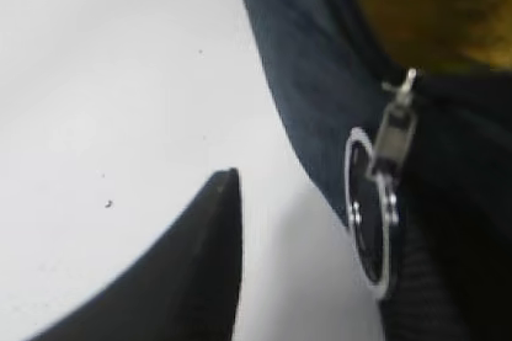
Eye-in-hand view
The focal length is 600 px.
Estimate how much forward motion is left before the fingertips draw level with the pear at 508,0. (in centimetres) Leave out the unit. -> 3.1
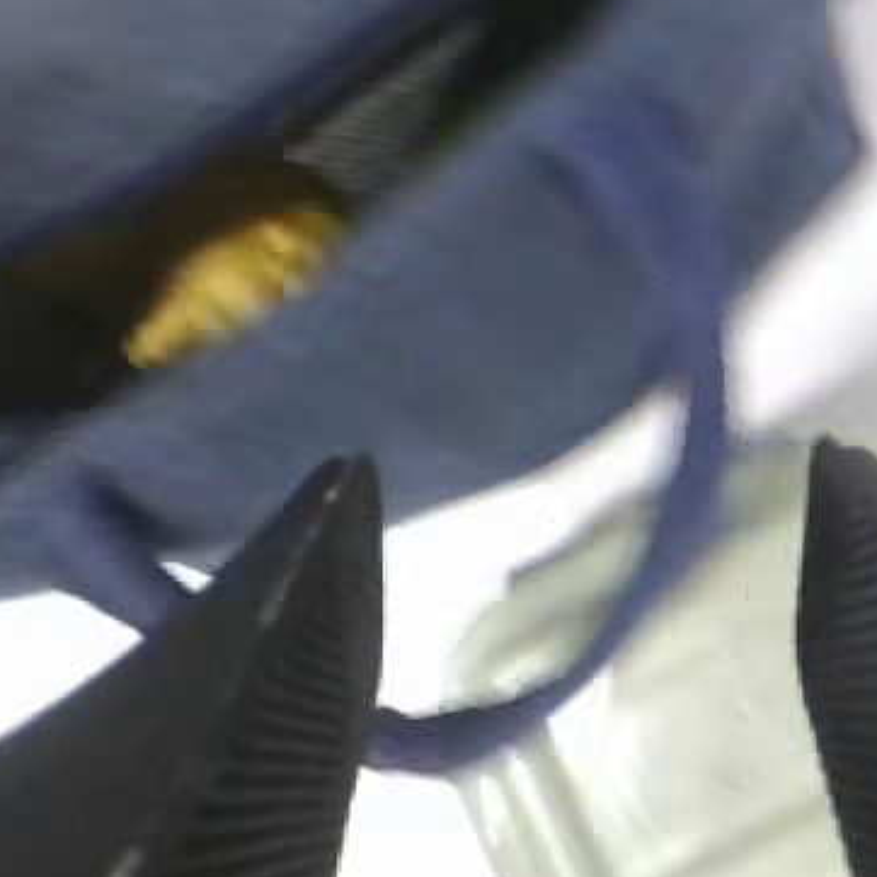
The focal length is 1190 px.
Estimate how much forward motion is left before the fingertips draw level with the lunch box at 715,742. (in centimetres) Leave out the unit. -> 11.1
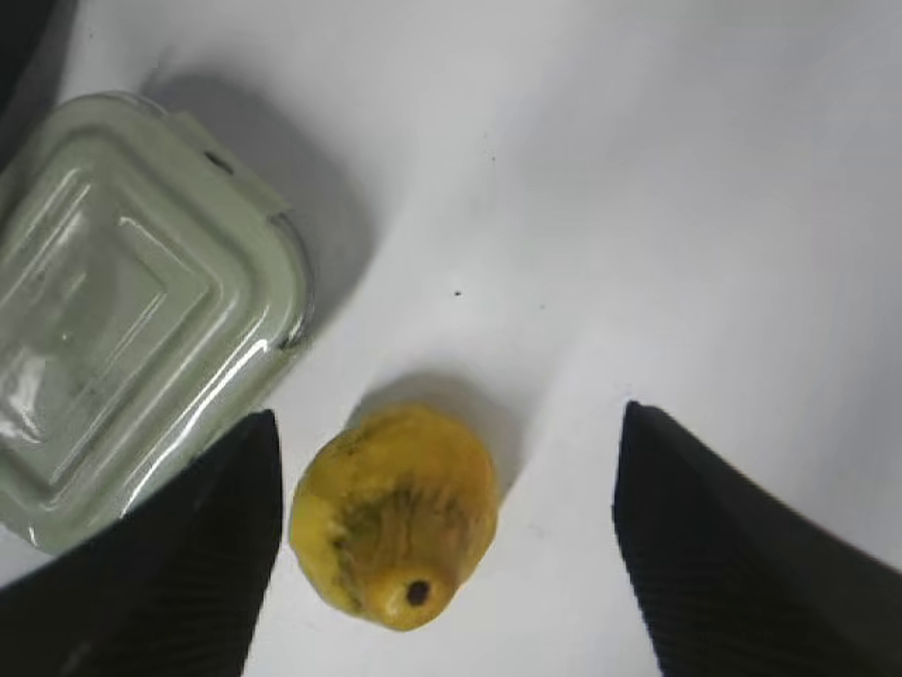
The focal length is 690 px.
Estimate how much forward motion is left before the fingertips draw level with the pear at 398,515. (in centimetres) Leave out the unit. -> 6.1
